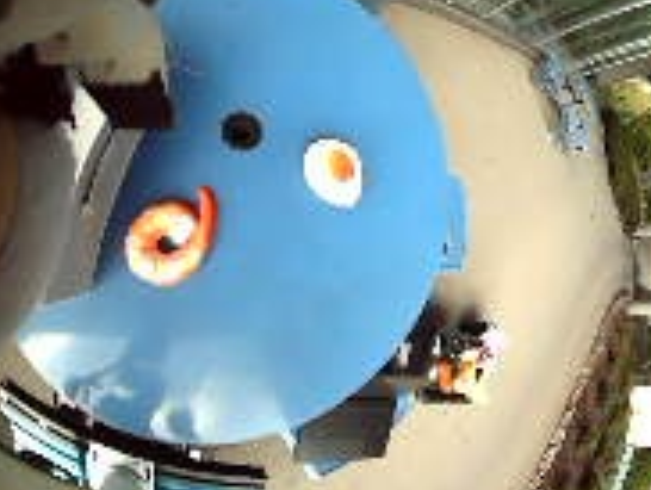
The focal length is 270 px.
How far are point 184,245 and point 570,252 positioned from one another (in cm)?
409.6

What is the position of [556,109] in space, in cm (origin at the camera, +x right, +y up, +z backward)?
(338.9, 210.4, -275.7)

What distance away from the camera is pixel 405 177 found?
597 mm

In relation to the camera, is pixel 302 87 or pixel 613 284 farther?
pixel 613 284

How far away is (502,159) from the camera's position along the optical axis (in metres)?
2.075

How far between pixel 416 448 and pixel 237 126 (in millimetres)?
2024

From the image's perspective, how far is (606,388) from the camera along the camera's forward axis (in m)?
2.731

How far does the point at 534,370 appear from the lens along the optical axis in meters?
2.098

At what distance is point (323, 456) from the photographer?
2.428 feet

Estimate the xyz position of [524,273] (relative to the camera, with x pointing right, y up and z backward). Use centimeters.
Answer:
(184.5, -29.2, -205.9)

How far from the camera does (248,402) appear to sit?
0.426 metres

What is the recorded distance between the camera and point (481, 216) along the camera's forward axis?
1.829m

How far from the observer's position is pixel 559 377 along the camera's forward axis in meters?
2.384

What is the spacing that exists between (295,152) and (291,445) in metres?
0.832

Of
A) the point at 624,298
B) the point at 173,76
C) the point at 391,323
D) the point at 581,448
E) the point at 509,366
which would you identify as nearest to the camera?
the point at 173,76

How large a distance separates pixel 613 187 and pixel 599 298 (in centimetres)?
254.3

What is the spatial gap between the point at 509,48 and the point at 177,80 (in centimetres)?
408.0

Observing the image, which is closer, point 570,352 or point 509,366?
point 509,366

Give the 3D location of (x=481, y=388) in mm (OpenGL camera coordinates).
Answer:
(878, -868, -1289)

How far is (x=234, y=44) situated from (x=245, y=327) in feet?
1.724

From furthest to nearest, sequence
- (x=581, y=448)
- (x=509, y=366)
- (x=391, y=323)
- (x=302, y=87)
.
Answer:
(x=581, y=448) > (x=509, y=366) > (x=391, y=323) > (x=302, y=87)

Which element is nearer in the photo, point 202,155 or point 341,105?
point 202,155

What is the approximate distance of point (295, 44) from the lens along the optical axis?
0.496 meters
